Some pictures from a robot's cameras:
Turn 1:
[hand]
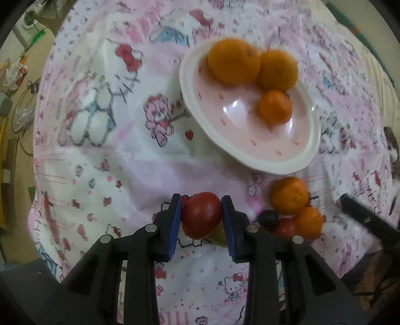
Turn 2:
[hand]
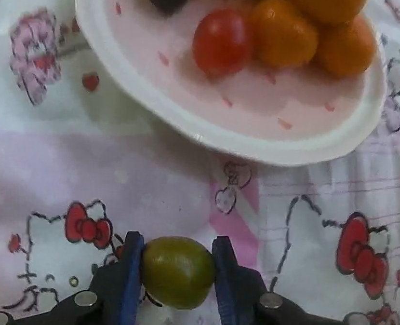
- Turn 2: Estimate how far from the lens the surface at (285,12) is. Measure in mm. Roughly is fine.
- 140 mm
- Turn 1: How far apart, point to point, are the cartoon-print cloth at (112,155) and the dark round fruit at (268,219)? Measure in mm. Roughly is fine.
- 167 mm
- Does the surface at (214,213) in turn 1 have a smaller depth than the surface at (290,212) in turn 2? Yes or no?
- yes
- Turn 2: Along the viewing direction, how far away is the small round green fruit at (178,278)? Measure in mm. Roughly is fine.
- 103 mm
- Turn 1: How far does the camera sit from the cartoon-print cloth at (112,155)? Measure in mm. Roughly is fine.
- 117 mm
